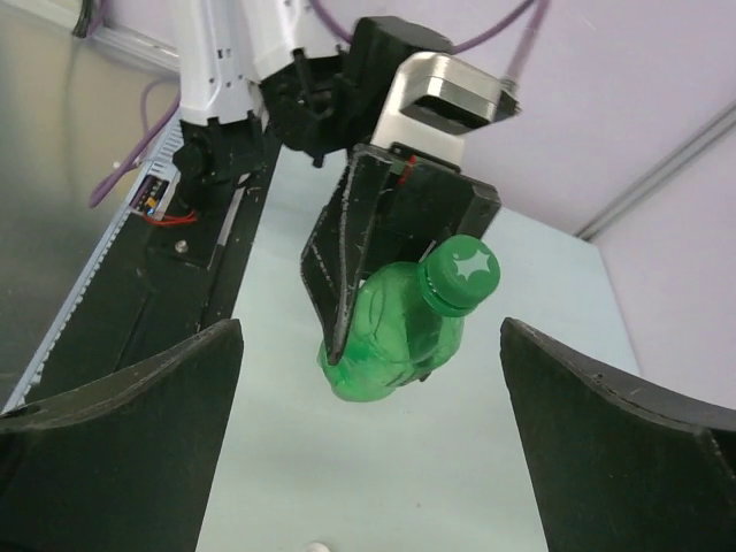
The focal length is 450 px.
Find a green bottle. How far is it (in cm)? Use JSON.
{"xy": [412, 307], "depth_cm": 21.1}
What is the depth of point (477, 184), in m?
0.281
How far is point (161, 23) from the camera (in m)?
0.712
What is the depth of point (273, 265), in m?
0.590
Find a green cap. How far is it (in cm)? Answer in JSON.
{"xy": [461, 273], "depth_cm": 18.3}
